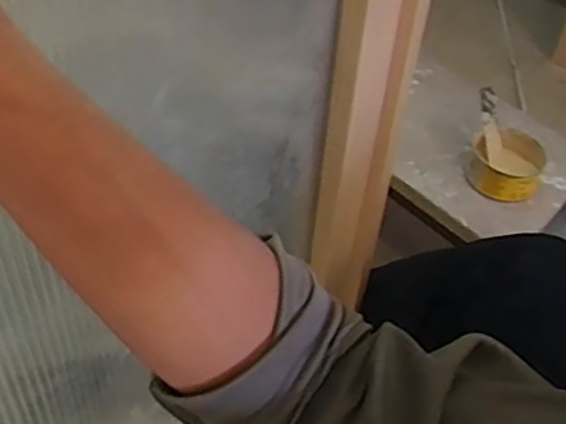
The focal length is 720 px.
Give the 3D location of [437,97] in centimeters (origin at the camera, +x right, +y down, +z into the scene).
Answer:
(20.5, -15.2, 94.1)

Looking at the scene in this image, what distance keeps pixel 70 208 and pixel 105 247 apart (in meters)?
0.023

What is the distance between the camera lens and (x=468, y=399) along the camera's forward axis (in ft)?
1.001

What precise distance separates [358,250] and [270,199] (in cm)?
18.9

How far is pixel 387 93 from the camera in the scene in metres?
0.584

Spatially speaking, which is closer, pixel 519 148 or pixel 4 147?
pixel 4 147

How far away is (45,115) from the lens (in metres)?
0.228

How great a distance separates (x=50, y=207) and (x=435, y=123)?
2.391 feet

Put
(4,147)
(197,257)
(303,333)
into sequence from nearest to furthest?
(4,147) < (197,257) < (303,333)

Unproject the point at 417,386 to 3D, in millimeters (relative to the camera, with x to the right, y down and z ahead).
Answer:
(57, 74, 302)

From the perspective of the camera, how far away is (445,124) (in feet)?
3.017

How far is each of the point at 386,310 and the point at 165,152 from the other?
1.107 feet

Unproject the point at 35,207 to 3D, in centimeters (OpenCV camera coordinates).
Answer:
(-8.5, -0.2, 24.9)

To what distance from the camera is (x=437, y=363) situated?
0.312m

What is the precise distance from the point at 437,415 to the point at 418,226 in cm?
73.7

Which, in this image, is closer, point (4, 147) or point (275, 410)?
point (4, 147)

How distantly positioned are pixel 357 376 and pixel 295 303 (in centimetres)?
4.2

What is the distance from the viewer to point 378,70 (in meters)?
0.569

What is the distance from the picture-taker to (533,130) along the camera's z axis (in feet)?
3.050

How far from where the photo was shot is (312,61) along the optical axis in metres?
0.492

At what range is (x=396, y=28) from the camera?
1.761ft

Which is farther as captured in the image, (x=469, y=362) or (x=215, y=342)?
(x=469, y=362)

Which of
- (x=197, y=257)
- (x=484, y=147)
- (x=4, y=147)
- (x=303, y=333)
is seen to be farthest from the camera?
(x=484, y=147)
